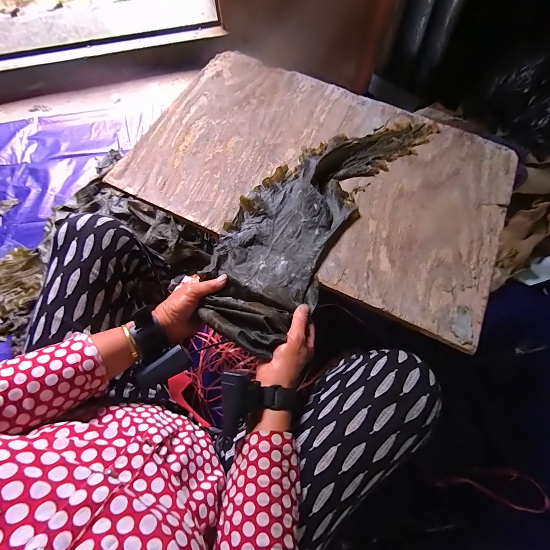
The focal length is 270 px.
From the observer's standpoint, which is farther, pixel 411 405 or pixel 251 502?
pixel 411 405

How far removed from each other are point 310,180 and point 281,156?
4.26 inches

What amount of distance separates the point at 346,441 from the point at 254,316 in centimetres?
18.8

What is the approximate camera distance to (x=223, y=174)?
525 millimetres

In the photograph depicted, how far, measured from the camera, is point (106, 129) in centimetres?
111.1

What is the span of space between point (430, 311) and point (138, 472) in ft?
1.392

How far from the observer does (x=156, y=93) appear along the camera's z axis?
3.811 ft

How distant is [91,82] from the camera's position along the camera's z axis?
1.196m

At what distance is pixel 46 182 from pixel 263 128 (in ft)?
3.108

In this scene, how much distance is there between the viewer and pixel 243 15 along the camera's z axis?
3.656ft

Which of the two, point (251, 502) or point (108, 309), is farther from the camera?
point (108, 309)

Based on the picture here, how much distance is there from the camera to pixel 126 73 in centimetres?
120.7

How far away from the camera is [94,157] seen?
1053mm

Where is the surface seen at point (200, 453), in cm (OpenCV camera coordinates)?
(-9.1, 21.7, 32.7)

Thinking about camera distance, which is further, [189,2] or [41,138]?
[189,2]

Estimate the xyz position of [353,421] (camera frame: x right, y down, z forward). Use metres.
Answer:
(0.094, 0.174, 0.321)

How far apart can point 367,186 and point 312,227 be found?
0.477ft

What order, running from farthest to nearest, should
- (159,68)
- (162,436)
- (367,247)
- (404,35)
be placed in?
(159,68), (404,35), (367,247), (162,436)

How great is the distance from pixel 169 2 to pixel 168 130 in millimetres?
1225

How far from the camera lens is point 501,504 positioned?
64.9cm

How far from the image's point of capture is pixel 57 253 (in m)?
0.390

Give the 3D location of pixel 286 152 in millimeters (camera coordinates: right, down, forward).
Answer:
(24, -247, 544)

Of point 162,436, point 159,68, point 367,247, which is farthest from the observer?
point 159,68
